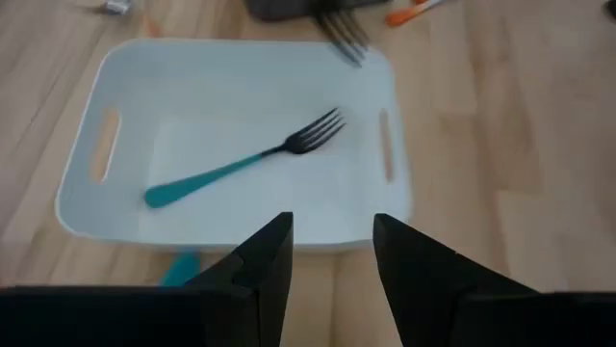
depth of point column 404, row 231
A. 0.02 metres
B. 0.09 metres
C. 0.04 metres
D. 0.01 metres
-> B
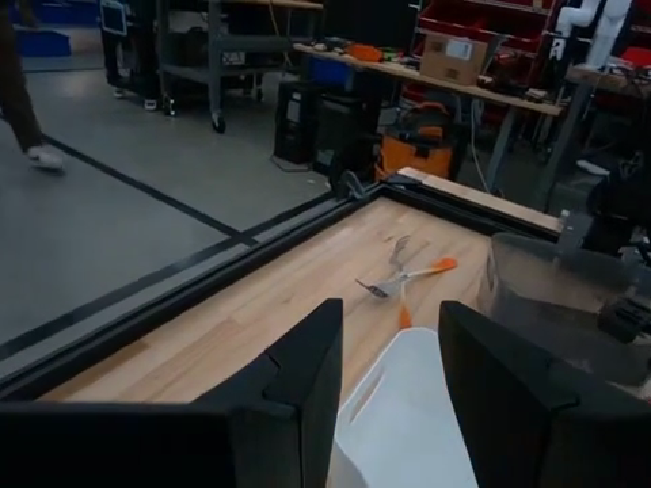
depth of point column 600, row 118
A. 5.12 metres
B. 3.15 metres
C. 8.31 metres
D. 1.94 metres
-> B
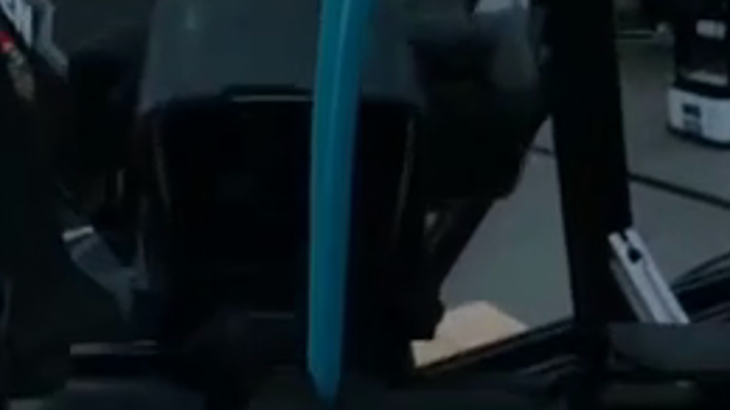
depth of point column 388, row 18
A. 0.10 metres
B. 0.26 metres
C. 0.06 metres
D. 0.16 metres
-> D
